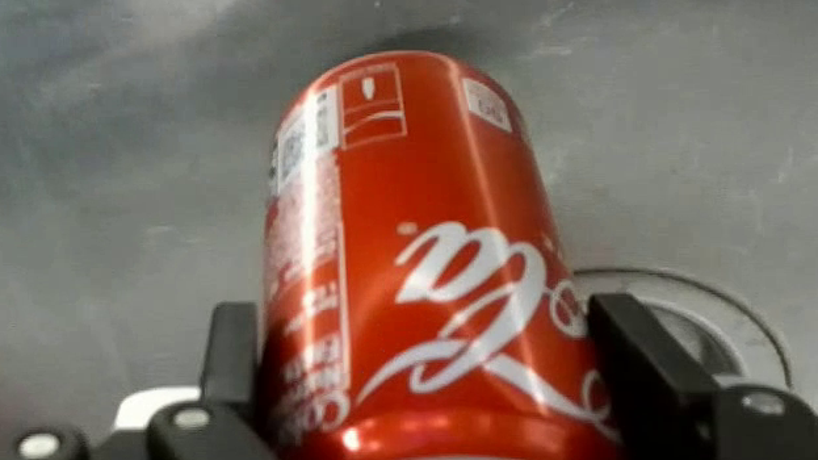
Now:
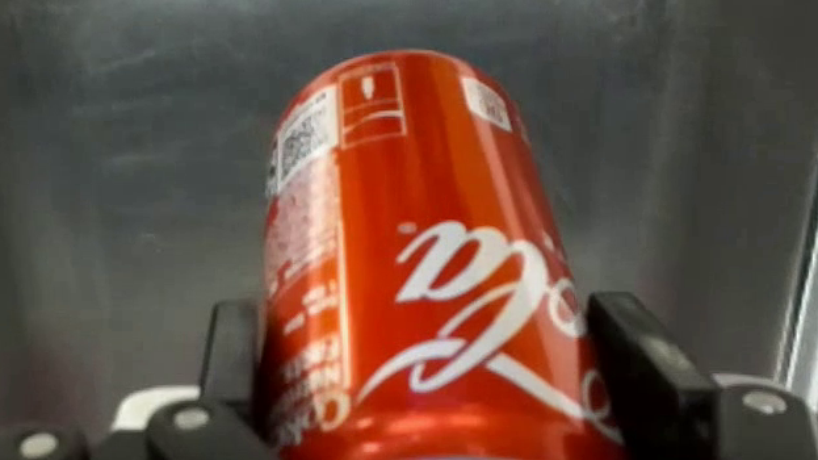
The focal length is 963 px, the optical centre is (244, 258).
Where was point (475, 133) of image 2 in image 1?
moved
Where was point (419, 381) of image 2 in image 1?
moved
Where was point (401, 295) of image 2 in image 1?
moved
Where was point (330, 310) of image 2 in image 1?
moved
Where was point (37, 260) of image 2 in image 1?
out of view
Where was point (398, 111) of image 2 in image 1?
moved
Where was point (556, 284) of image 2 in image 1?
moved
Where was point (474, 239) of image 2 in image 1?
moved
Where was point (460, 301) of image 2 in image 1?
moved
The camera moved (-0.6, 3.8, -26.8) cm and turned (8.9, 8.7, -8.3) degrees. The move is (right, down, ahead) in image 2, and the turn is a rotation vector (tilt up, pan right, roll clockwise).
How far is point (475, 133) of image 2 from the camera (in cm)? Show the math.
In image 1: it moved, so can't triangulate
Depth by eye ≈ 15.8 cm
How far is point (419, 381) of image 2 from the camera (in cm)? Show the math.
In image 1: it moved, so can't triangulate
Depth by eye ≈ 11.9 cm
